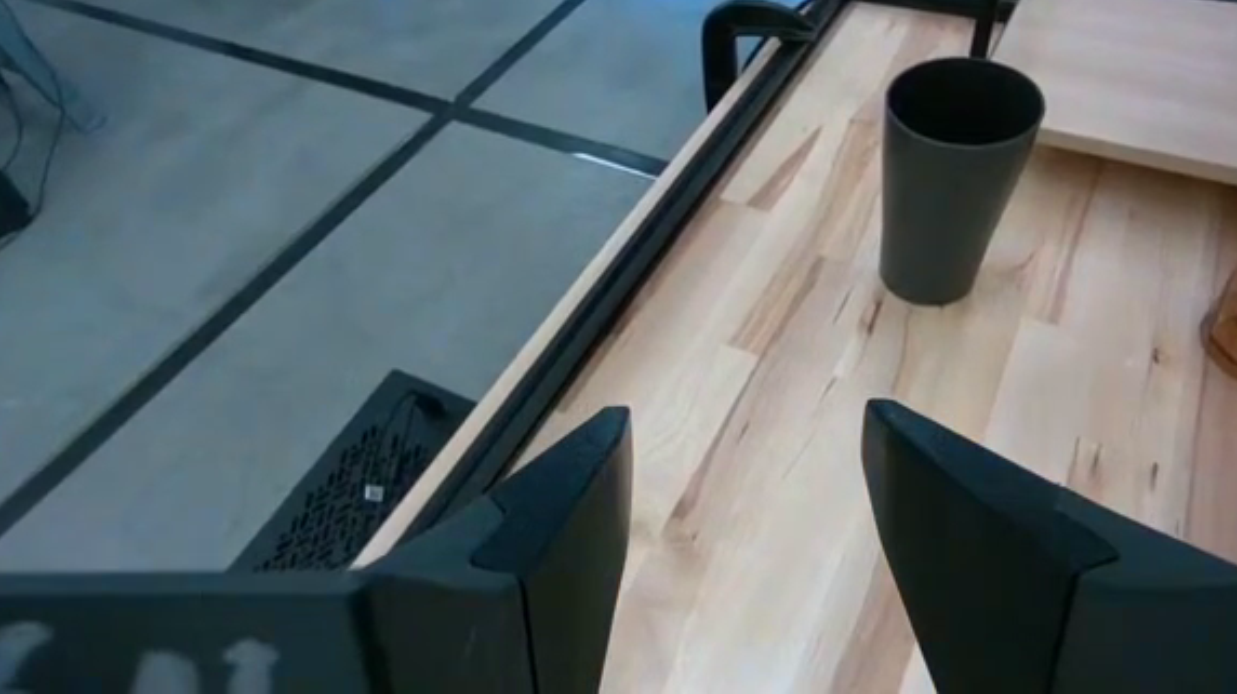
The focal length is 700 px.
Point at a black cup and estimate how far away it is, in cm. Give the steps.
Location: (963, 102)
Edges: (945, 304), (969, 59)
Size in pixels = sqrt((969 - 945)^2 + (304 - 59)^2) = 246 px
Real size: about 14.3 cm
Depth = focal length * real size / size in pixels = 700 * 14.3 / 246 = 40.7 cm
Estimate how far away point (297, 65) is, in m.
2.468
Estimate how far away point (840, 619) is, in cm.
32.9
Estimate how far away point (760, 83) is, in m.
0.588
